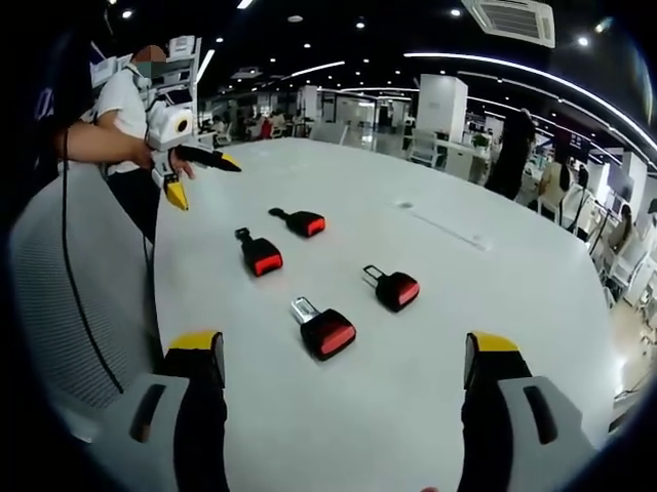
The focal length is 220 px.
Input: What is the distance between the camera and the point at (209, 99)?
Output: 478.1 centimeters, roughly.
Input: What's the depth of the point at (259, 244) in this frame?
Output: I'd estimate 34.8 centimeters.
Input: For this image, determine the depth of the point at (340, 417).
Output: Roughly 16.1 centimeters.
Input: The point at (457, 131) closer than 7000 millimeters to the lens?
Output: Yes
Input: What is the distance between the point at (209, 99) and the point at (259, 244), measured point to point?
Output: roughly 730.8 centimeters
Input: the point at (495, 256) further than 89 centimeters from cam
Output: No
